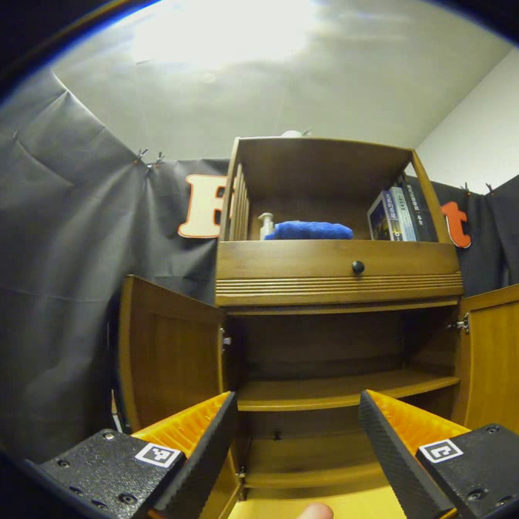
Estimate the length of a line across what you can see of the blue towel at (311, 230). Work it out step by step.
Physical size ~ 16.4 cm
Opposite edges: (274, 230), (350, 230)
Size in pixels = 350 - 274 = 76 px
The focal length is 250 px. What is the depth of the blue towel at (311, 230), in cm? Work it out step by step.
Distance from the camera = focal length * physical size / size in pixels = 250 * 16.4 / 76 = 53.9 cm
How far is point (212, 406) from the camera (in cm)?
12.1
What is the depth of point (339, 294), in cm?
44.4
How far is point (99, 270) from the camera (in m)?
0.54
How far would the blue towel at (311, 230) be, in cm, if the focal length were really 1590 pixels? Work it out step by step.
Distance from the camera = focal length * physical size / size in pixels = 1590 * 16.4 / 76 = 343.1 cm
